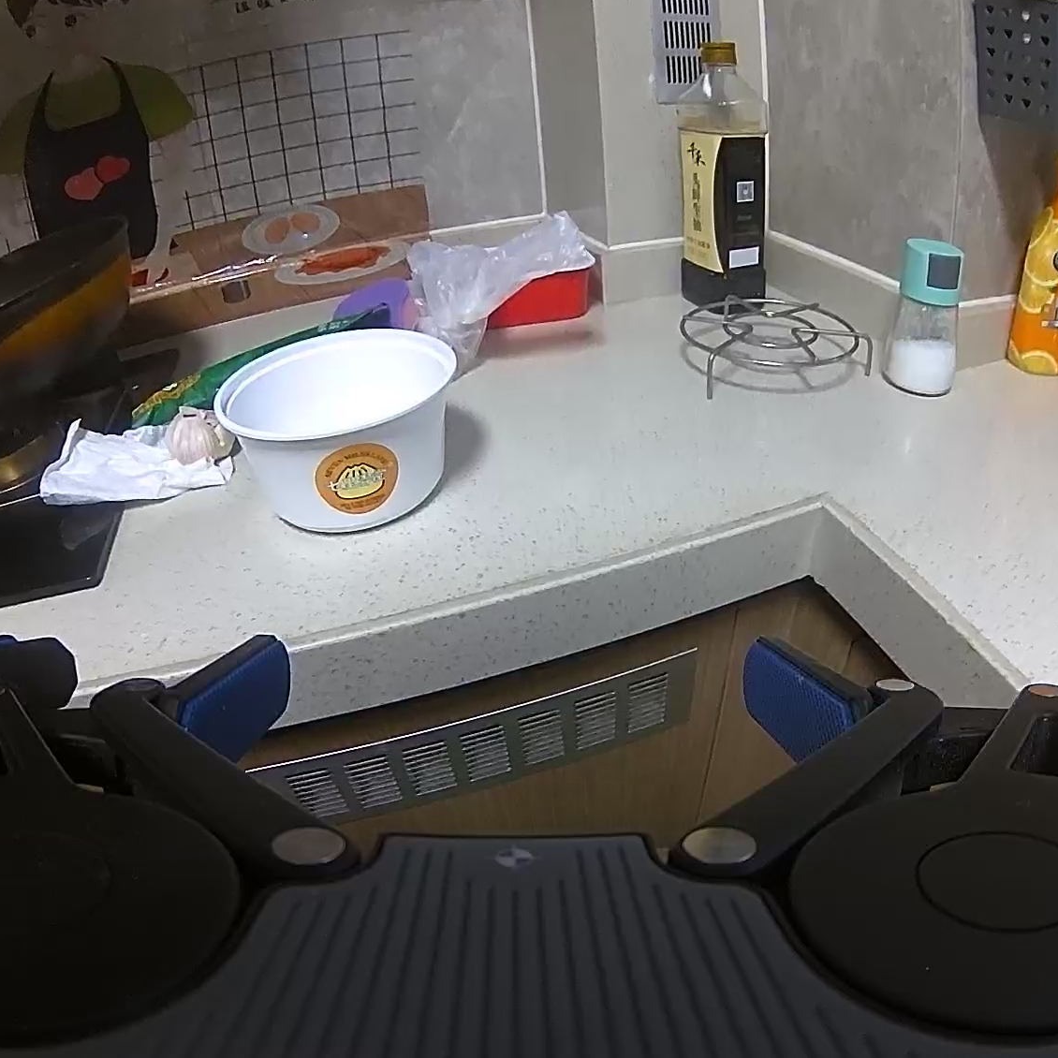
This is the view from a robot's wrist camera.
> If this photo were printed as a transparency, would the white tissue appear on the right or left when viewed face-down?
right
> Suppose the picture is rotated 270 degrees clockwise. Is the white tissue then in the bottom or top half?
bottom
